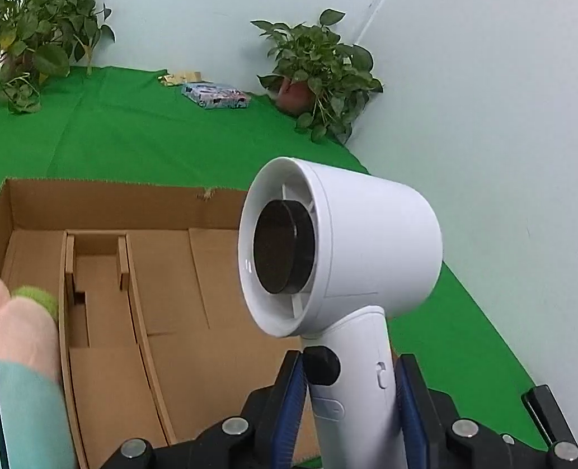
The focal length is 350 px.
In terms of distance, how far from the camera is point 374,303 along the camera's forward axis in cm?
10.8

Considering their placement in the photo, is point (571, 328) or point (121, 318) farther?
point (571, 328)

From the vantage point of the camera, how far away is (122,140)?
0.645m

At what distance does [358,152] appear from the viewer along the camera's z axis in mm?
1104

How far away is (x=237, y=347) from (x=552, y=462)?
0.353 metres

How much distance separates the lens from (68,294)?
0.320 metres

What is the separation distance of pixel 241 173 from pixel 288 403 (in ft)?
2.146

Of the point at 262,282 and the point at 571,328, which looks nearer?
the point at 262,282

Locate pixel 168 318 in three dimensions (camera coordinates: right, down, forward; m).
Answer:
(-0.139, 0.091, 0.369)

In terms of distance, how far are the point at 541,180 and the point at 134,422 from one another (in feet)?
2.544

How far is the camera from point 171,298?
393 millimetres

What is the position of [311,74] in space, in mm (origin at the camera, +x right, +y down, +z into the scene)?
(52, -504, 1006)

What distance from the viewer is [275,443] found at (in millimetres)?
73

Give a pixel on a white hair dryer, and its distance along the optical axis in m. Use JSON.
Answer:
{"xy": [347, 241], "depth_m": 0.101}

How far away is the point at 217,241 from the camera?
0.498 meters

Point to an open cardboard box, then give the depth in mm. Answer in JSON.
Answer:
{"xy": [123, 197], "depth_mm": 419}

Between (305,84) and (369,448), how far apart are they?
111.2cm

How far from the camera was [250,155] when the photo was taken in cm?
79.5

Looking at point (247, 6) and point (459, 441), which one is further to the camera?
point (247, 6)

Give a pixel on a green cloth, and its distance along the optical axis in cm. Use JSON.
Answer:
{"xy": [134, 140], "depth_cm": 65.9}

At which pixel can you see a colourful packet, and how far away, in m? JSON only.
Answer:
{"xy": [216, 96], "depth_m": 0.954}
